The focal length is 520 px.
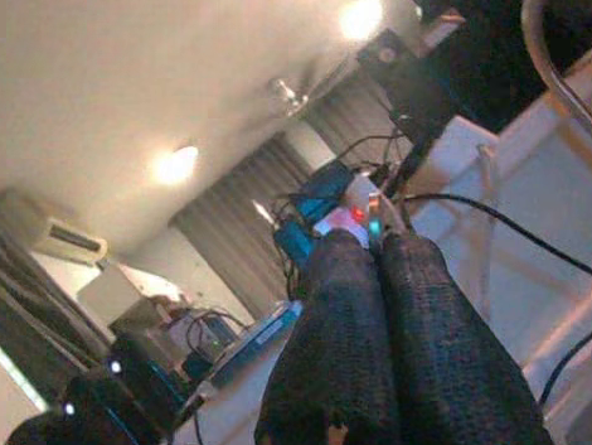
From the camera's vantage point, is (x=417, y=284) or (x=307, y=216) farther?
(x=307, y=216)

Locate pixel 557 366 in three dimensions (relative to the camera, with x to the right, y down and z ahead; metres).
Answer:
(0.275, 0.152, 0.519)

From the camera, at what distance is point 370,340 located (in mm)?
65

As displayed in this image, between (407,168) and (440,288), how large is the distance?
53.3cm

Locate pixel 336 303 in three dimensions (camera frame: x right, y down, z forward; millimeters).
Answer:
(6, 11, 71)

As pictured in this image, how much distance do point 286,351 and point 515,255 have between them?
1.711 feet

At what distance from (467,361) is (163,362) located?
0.56 m

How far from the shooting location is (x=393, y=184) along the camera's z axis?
604 millimetres

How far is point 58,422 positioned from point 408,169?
0.49 meters

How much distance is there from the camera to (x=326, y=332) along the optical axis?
0.07 m

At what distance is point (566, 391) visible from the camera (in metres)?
0.50

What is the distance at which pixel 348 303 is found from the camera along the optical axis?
71 millimetres

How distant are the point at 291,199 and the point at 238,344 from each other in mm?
205

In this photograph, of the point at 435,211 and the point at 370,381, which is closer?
the point at 370,381

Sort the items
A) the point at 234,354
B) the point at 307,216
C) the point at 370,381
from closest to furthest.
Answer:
1. the point at 370,381
2. the point at 234,354
3. the point at 307,216

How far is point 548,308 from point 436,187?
0.585 ft

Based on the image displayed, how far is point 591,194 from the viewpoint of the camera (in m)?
0.54

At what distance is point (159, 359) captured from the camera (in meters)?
0.58

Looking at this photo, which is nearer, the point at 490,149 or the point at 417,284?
the point at 417,284

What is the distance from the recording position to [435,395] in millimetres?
59

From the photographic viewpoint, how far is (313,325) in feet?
0.22

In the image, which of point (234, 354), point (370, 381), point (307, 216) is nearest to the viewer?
point (370, 381)

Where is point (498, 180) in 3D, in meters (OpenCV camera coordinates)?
(0.220, -0.045, 0.541)
